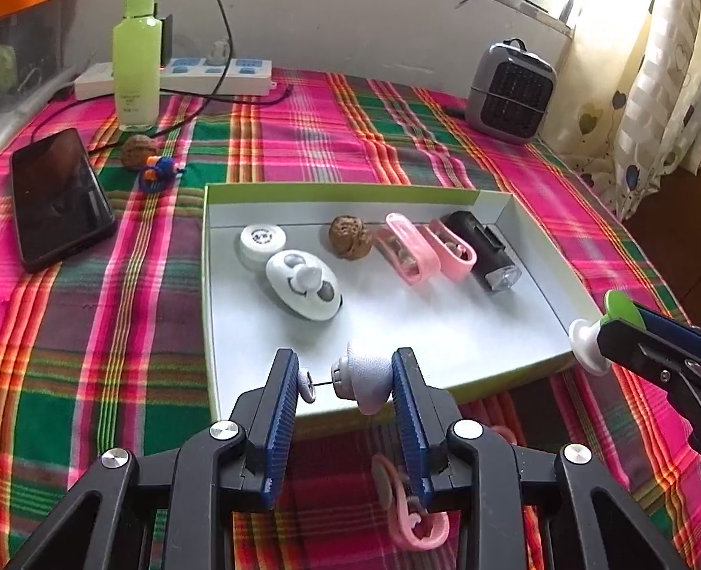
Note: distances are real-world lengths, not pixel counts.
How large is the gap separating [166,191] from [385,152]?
203 mm

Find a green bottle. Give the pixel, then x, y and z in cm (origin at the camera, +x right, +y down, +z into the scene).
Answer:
(137, 57), at (-18.7, -19.8, 23.9)

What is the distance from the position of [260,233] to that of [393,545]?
0.587ft

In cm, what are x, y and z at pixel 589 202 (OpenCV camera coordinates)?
(32.3, -10.7, 41.2)

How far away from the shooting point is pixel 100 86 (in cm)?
31.7

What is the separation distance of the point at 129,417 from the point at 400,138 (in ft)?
1.171

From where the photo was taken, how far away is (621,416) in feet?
0.655

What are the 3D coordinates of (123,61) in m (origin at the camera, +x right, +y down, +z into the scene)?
(-0.200, -0.194, 0.234)

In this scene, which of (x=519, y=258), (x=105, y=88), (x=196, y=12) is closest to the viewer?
(x=519, y=258)

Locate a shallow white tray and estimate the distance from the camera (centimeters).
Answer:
[536,248], 26.3 centimeters

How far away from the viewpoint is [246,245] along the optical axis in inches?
7.84

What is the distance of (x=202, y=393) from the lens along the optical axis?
160mm

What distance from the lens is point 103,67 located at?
0.336 m

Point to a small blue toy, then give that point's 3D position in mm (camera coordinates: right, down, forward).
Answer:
(158, 170), at (-138, -81, 231)

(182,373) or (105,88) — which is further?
(105,88)

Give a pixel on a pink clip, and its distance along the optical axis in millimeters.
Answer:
[413, 518], 129 millimeters

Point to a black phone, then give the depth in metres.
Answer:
(57, 200), 0.197 metres

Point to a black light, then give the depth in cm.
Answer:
[488, 257], 24.4 cm

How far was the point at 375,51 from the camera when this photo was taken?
0.542 metres

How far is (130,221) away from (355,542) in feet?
0.763

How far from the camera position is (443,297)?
0.767 feet

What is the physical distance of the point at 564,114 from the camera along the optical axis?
2.080 feet
